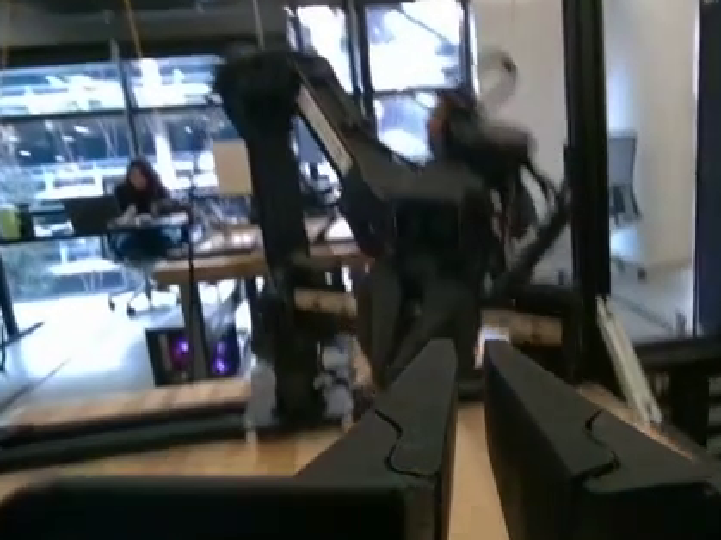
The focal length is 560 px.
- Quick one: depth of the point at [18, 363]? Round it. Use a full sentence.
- Measured from the camera, the point at [18, 363] is 359cm away.
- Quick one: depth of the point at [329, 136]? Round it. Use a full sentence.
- Measured from the camera, the point at [329, 136] is 47cm away.
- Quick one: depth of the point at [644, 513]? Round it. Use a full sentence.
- Measured from the camera, the point at [644, 513] is 4cm away.
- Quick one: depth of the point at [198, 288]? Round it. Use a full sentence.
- Measured from the camera, the point at [198, 288] is 190cm away.
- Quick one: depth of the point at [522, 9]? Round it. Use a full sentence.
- Measured from the camera, the point at [522, 9] is 376cm away.
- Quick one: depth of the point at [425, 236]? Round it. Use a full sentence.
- Measured from the camera, the point at [425, 236] is 35cm away.
